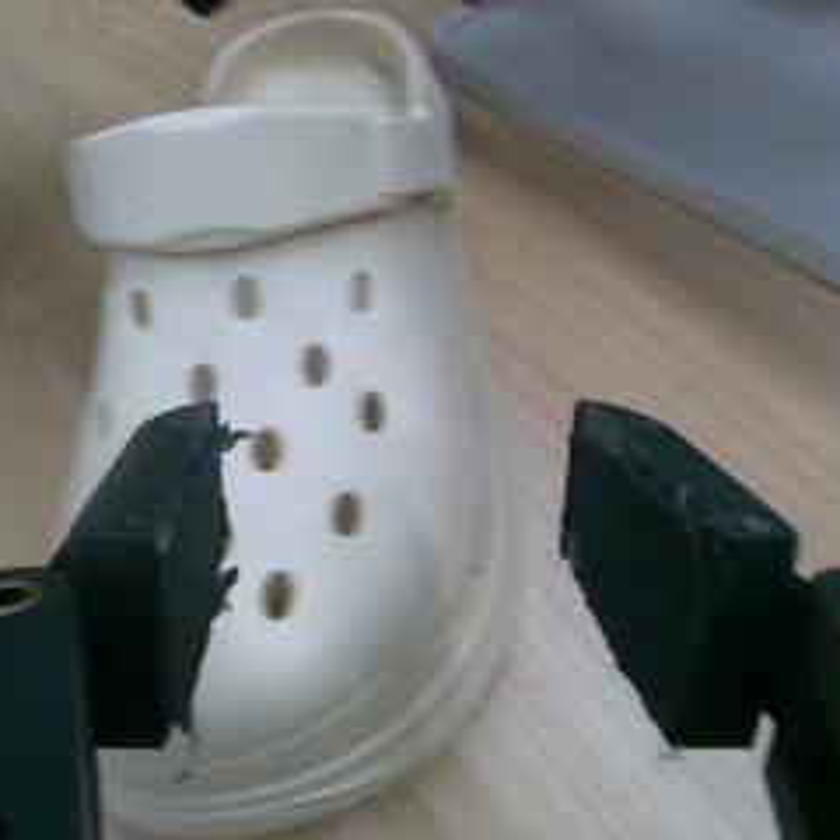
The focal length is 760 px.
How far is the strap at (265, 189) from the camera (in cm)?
15.4
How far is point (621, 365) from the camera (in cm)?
23.5
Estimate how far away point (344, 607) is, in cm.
15.0
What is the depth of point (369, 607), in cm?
15.2
